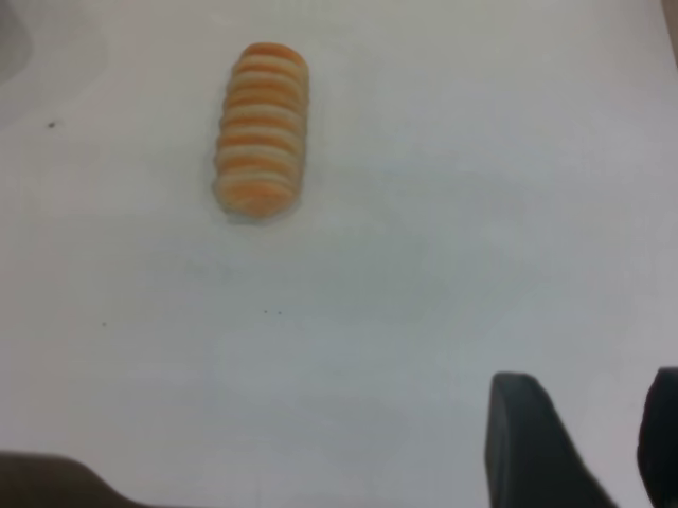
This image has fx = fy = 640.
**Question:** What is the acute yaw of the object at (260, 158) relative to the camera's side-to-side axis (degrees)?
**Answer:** 88°.

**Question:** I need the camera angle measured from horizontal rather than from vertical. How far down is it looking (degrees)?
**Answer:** 63°.

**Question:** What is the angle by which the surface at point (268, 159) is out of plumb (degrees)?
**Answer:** 85°.

